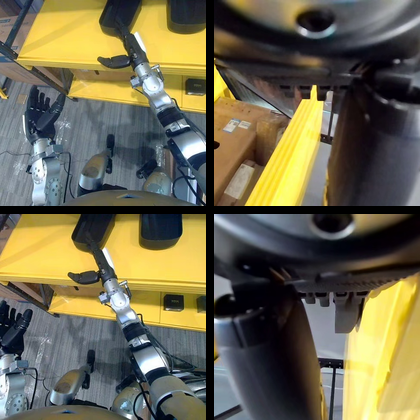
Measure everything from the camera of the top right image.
> What's the range from the camera to the yellow beam at 294,150? Tell me briefly.
Close to 11.2 in.
> Is the separation between the spot at pixel 269,51 and the camera under 0.82 in?
No
> How far away from the viewer does the spot at pixel 368,98 sit? Tell me briefly.
Maybe 2.0 in.
> Does the spot at pixel 299,116 lie farther from the camera than the spot at pixel 235,110?
No
> closer one? the spot at pixel 215,32 / the spot at pixel 280,115
Answer in a sentence.
The spot at pixel 215,32 is the nearer one.
> Range to the spot at pixel 334,154? Tell me briefly.
Depth: 2.7 in.
